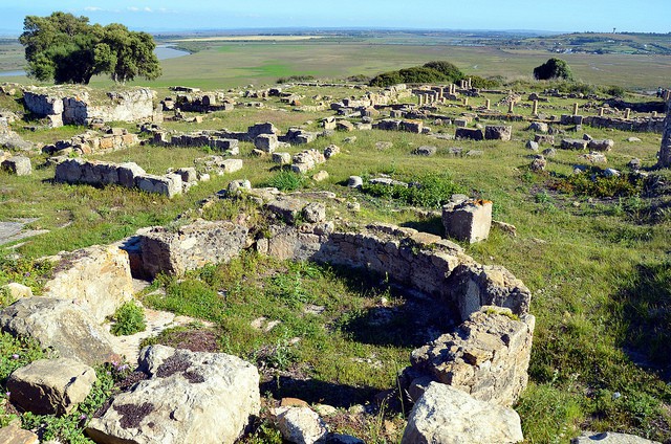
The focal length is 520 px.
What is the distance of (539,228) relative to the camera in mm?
12156

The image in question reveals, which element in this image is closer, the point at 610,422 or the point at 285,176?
the point at 610,422

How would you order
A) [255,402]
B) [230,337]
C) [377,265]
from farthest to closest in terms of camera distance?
[377,265] → [230,337] → [255,402]

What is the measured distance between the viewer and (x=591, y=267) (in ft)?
30.4

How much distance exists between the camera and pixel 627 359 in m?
6.77

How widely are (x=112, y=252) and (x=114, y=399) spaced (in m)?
4.62

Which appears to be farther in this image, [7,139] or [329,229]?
[7,139]

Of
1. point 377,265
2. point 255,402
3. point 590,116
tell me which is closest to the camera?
point 255,402

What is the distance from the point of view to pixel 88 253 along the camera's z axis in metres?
8.70

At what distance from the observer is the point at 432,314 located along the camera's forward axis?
8.54 m

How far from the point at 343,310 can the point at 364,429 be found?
11.8ft

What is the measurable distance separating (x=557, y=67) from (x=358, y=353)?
179ft

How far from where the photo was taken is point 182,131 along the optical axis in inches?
963

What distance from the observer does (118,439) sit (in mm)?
4402

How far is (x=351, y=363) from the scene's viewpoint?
701 centimetres

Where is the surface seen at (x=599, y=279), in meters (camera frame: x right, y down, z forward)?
(4.55, 0.99, 8.94)

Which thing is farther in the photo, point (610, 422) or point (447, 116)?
point (447, 116)

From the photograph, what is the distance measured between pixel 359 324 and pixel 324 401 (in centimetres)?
209

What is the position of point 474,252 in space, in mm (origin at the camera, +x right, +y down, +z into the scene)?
(2784, 620, 10375)

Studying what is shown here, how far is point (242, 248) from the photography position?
34.7ft

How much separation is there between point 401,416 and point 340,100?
3238 cm

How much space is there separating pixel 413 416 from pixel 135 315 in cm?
540

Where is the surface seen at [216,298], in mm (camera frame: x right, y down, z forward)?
(-2060, 1334, 8961)
